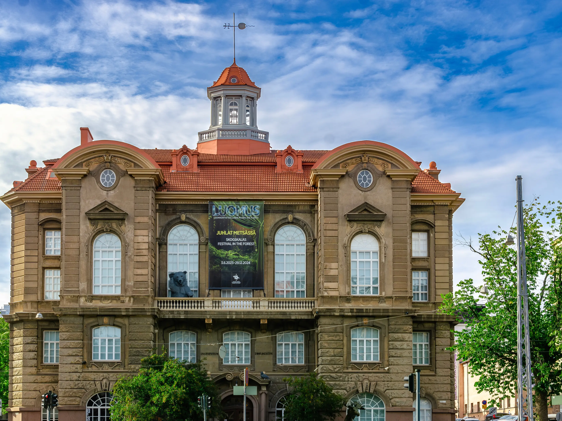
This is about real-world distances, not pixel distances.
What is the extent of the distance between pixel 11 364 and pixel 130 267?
1071 cm

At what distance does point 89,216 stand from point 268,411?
16.2 meters

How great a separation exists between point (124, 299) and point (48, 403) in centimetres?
899

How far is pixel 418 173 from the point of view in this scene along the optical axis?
59.1 metres

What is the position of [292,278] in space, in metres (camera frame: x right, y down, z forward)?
(0.76, 4.33, 56.65)

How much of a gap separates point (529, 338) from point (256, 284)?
18453mm

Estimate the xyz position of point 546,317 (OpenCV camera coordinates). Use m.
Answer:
(14.27, 5.74, 47.91)

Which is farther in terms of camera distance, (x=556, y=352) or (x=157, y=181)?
(x=157, y=181)

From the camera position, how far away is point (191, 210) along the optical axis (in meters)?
57.2

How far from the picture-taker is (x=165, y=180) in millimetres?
57831

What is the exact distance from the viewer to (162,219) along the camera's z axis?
57019mm

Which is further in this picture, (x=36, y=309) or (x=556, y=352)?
(x=36, y=309)

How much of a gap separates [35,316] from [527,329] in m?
31.1

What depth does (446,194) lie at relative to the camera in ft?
188

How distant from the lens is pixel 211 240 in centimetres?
5619

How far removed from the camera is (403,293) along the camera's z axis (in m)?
54.2

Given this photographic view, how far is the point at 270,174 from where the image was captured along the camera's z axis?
193ft

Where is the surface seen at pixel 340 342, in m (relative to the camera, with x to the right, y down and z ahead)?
(3.58, 7.94, 53.70)

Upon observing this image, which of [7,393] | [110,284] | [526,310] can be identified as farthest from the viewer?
[7,393]

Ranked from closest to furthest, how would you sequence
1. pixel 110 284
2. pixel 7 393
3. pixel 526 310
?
1. pixel 526 310
2. pixel 110 284
3. pixel 7 393

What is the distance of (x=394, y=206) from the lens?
55.4 meters

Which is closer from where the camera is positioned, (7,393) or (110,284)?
(110,284)

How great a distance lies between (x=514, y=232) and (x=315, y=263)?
45.5ft
